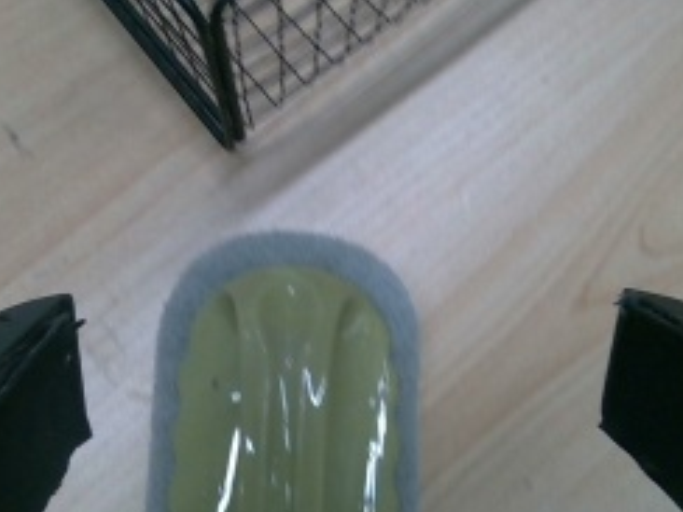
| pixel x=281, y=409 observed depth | 17 cm |
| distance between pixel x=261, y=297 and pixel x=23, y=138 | 11 cm |
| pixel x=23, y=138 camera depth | 21 cm |
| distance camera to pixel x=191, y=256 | 20 cm |
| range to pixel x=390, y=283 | 21 cm |
